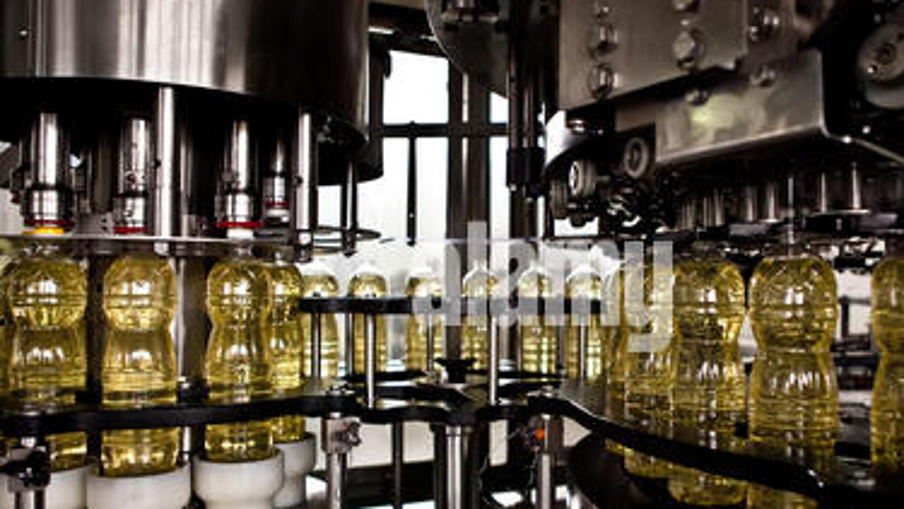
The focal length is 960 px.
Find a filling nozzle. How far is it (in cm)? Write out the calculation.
Position in the image: (47, 177)
Edge pixels: (47, 112), (47, 232)
Size in the image = 232 - 112 = 120 px
Physical size ≈ 10.8 cm
Depth = focal length × physical size / size in the image = 960 × 10.8 / 120 = 86.4 cm
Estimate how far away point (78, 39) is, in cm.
81.3
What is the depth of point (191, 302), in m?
1.07
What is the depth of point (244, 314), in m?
1.06
